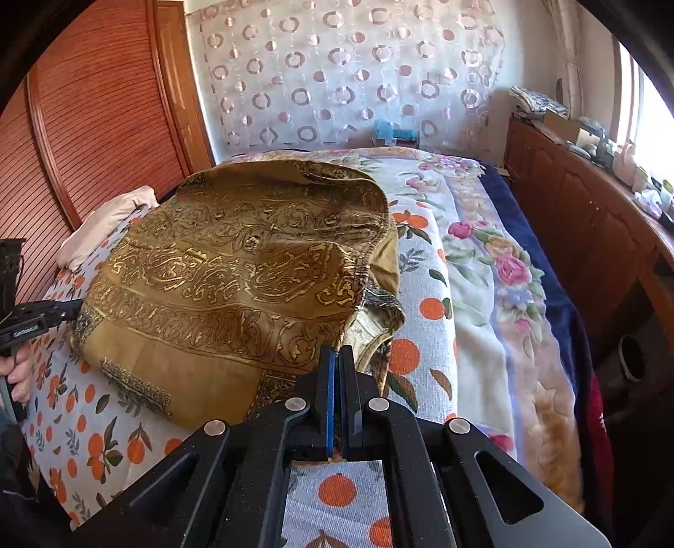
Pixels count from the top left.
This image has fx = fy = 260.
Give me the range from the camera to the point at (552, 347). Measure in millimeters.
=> 377 millimeters
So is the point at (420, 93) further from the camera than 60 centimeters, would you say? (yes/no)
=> yes
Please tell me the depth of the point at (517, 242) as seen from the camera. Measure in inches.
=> 24.5 inches
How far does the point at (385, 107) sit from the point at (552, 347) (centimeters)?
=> 174.8 centimeters
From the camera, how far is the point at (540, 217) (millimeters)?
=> 1091 millimeters
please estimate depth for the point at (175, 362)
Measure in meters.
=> 0.144 meters
